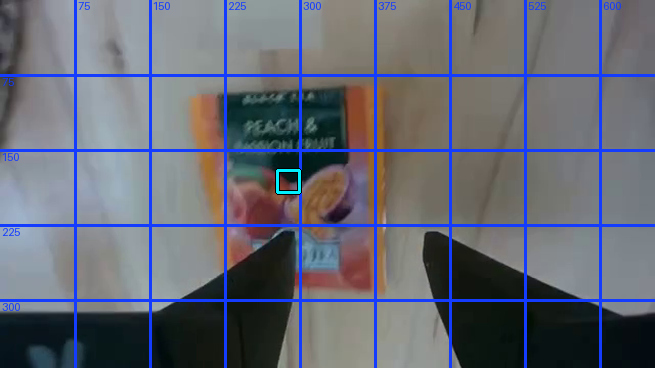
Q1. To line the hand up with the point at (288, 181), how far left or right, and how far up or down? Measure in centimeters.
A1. Move 2.4 centimeters to the left and 1.8 centimeters up.

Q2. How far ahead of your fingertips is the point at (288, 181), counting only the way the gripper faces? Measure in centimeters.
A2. Something like 0.9 centimeters.

